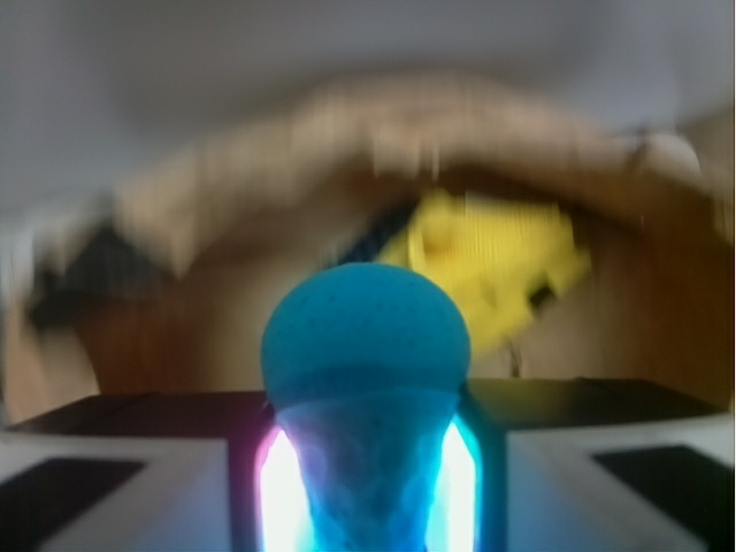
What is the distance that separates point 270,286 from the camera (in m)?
0.218

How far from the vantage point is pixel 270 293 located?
0.218 meters

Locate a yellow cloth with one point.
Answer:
(495,260)

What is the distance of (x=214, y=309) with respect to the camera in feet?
0.698

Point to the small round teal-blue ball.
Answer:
(365,332)

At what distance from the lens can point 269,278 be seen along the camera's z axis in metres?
0.217
